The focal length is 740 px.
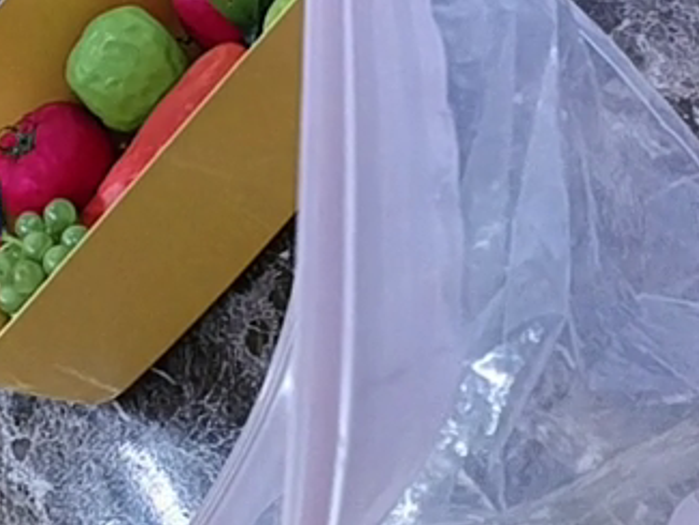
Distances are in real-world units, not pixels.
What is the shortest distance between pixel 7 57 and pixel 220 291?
207 mm

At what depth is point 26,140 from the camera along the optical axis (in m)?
0.412

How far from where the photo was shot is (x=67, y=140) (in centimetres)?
40.9

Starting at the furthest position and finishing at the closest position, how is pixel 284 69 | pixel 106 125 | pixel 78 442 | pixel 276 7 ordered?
pixel 106 125 > pixel 78 442 > pixel 276 7 > pixel 284 69

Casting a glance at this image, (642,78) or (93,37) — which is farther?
(93,37)

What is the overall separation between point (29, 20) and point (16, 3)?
14 mm

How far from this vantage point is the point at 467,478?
0.982ft

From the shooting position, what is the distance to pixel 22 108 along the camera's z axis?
43.4 cm

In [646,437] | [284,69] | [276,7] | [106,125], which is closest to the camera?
[646,437]

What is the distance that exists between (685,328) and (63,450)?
0.337 meters

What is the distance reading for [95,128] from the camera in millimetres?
424

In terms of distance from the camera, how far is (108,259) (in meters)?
0.303

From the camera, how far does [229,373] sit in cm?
37.7

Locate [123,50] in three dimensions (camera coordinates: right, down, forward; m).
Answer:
(-0.129, -0.123, 0.400)

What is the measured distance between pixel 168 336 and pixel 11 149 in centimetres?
15.9

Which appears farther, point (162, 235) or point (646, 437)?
point (162, 235)

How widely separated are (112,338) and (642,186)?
0.853 feet

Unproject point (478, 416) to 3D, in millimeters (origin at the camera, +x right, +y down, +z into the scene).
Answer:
(55, 64, 304)

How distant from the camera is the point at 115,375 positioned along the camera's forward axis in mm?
365

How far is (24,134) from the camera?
41.6 cm

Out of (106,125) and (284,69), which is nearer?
(284,69)

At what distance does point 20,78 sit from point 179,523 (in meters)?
0.289

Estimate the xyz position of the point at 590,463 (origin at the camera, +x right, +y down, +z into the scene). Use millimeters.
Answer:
(101, 83, 290)
